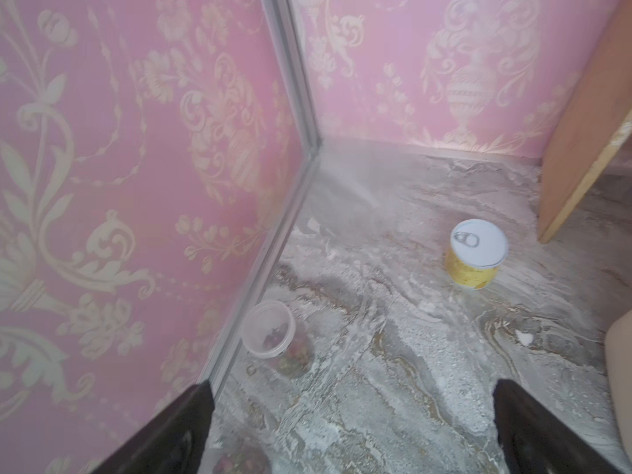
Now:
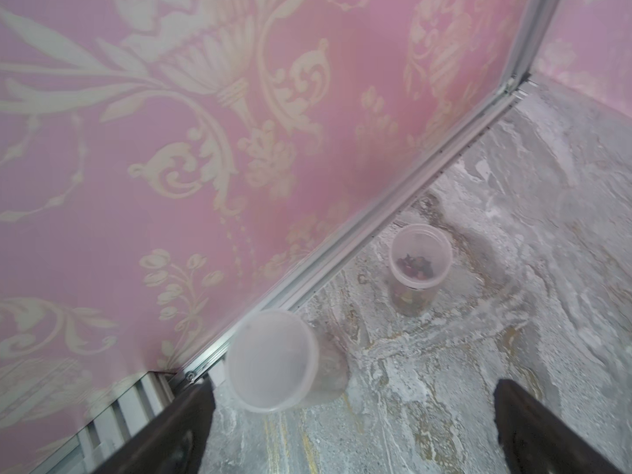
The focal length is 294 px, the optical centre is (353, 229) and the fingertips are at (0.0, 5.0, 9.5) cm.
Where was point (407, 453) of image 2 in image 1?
out of view
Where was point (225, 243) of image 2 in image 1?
[88, 426]
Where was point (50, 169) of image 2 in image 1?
out of view
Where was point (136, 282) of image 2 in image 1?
out of view
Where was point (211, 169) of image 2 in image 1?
[33, 370]
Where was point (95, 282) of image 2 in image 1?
out of view
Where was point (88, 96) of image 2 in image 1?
out of view
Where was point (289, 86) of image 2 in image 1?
[92, 259]
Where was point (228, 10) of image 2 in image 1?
out of view
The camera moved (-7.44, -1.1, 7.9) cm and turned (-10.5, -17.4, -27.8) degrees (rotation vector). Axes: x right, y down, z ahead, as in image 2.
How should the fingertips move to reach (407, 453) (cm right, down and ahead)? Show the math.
Same point in image 1: out of view, so can't triangulate
Estimated depth ≈ 29.2 cm
Right of the camera ≈ 5.4 cm
Down from the camera ≈ 20.9 cm
Offset = (right, down, depth) − fingertips = (5.4, 20.9, 29.2) − (0.0, 5.0, 9.5) = (5.4, 15.9, 19.7) cm
Between the fingers? no
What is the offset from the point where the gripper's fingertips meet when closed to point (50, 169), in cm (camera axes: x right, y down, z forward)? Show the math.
Same point in image 1: out of view, so can't triangulate
Estimated depth ≈ 17.3 cm
Right of the camera ≈ -17.9 cm
Down from the camera ≈ -3.3 cm
Offset = (right, down, depth) − fingertips = (-17.9, -3.3, 17.3) − (0.0, 5.0, 9.5) = (-17.9, -8.3, 7.8) cm
Between the fingers? no
